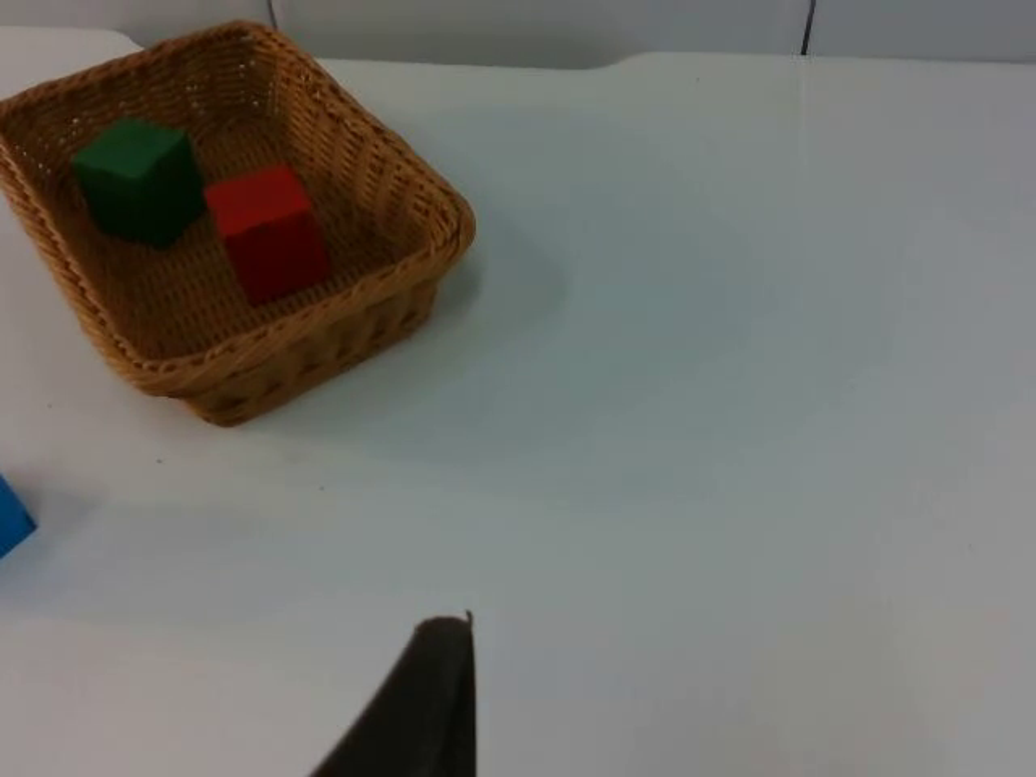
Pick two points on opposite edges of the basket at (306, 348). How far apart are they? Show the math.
Physical size ≈ 19.7 cm
Opposite edges: (63, 295), (380, 123)
Apparent size = √((380 − 63)² + (295 − 123)²) = 361 px
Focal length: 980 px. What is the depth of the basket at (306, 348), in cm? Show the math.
Distance = focal length × physical size ÷ apparent size = 980 × 19.7 ÷ 361 = 53.5 cm
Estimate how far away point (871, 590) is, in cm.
43.3
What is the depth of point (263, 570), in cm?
45.6
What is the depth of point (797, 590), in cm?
43.5
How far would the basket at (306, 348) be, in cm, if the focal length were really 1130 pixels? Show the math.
Distance = focal length × physical size ÷ apparent size = 1130 × 19.7 ÷ 361 = 61.7 cm
